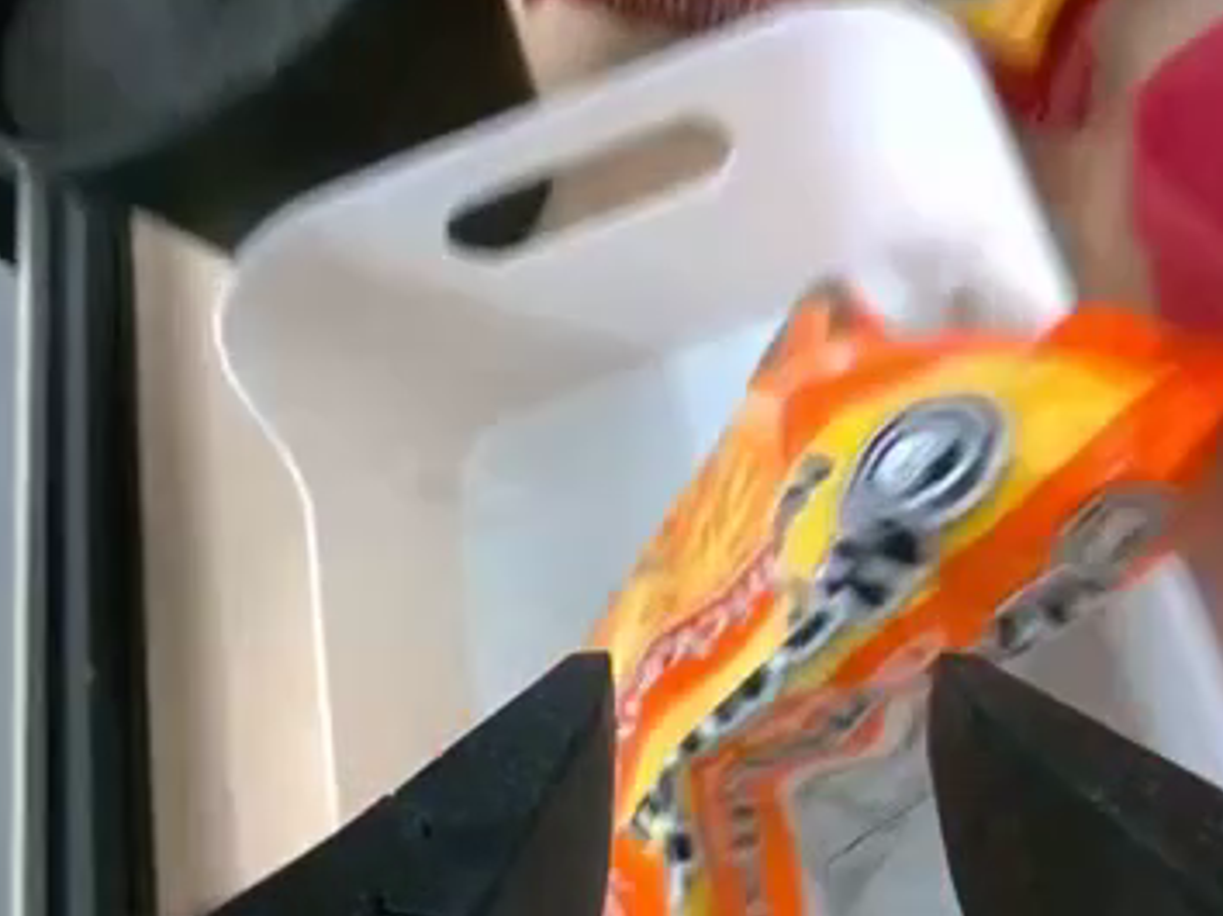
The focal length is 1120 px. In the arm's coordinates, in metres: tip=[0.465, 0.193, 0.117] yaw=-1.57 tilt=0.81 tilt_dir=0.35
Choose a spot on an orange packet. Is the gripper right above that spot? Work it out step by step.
Orange packet: at (855, 620)
Spot straight below the gripper: (847, 758)
Offset right in the image ≈ 0.005 m
Offset up in the image ≈ 0.013 m
Image right, in the arm's axes = (cos(yaw), sin(yaw)) = (cos(-1.57), sin(-1.57)) = (0.001, -1.000)
Image up, in the arm's axes = (-sin(yaw), cos(yaw)) = (1.000, 0.001)
Move = offset right * image right + offset up * image up = 0.005 * (0.001, -1.000) + 0.013 * (1.000, 0.001) = (0.013, -0.005) m
New position = tip + move = (0.465, 0.193) + (0.013, -0.005) = (0.478, 0.188) m
Length of the move = sqrt(0.013^2 + (-0.005)^2) = 0.014 m
Lined up (within 0.02 m)? 0.014 < 0.02, so yes
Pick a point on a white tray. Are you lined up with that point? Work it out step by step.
White tray: at (405, 392)
Spot straight below the gripper: (847, 758)
Offset right in the image ≈ -0.090 m
Offset up in the image ≈ 0.083 m
Image right, in the arm's axes = (cos(yaw), sin(yaw)) = (cos(-1.57), sin(-1.57)) = (0.001, -1.000)
Image up, in the arm's axes = (-sin(yaw), cos(yaw)) = (1.000, 0.001)
Move = offset right * image right + offset up * image up = -0.090 * (0.001, -1.000) + 0.083 * (1.000, 0.001) = (0.083, 0.090) m
New position = tip + move = (0.465, 0.193) + (0.083, 0.090) = (0.548, 0.283) m
Length of the move = sqrt(0.083^2 + 0.090^2) = 0.122 m
Lined up (within 0.02 m)? 0.122 >= 0.02, so no
